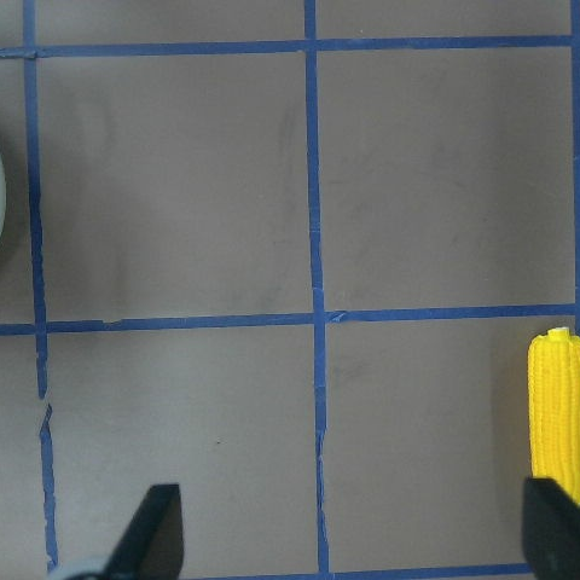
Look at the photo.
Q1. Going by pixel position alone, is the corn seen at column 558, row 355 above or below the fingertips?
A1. The corn seen at column 558, row 355 appears above the fingertips in the camera image.

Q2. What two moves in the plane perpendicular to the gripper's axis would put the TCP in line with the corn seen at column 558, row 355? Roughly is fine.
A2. Go 19 centimeters to the right and 3 centimeters down.

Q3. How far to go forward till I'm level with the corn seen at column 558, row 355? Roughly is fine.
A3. Approx. 30 centimeters.

